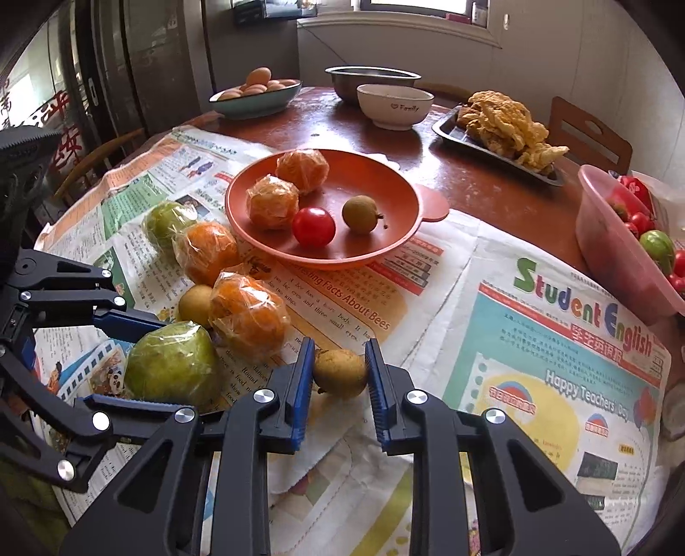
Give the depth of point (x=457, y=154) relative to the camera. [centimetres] ~29.2 cm
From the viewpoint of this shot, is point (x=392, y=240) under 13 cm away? Nope
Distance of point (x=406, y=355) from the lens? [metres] ~0.133 m
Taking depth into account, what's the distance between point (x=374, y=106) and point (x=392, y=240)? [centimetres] ~25.0 cm
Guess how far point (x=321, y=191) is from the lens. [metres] ~0.218 m
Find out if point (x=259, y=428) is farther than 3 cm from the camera Yep
